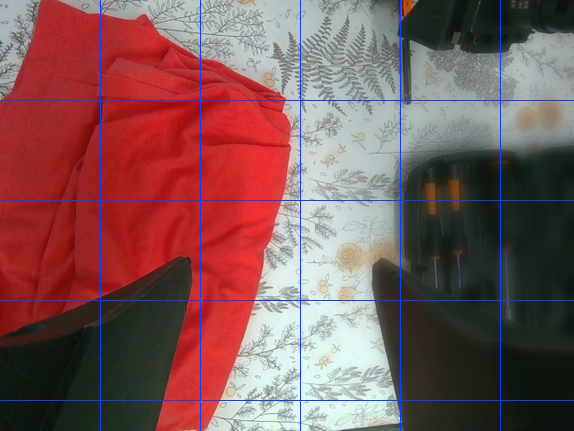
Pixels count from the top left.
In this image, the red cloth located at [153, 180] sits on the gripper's left.
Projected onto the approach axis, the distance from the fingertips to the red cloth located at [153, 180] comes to 11.5 cm.
